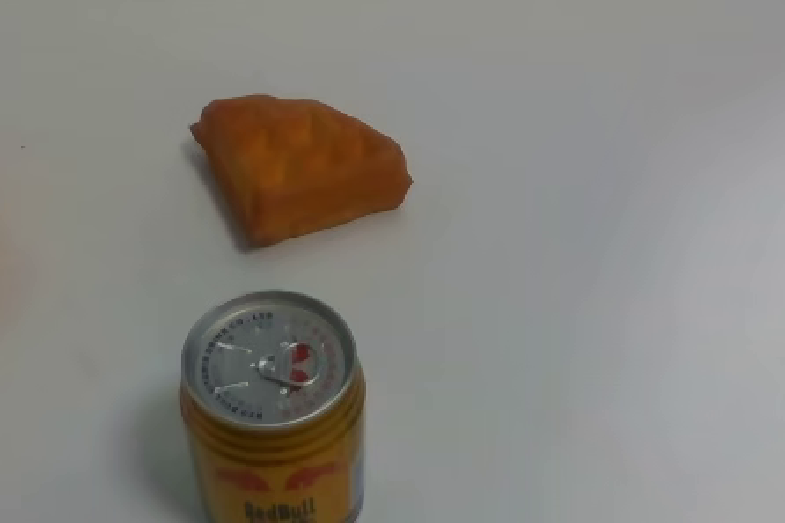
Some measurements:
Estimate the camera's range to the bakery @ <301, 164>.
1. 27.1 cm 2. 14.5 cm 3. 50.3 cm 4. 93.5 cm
3
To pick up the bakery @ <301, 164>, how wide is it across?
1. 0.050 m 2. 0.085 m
2
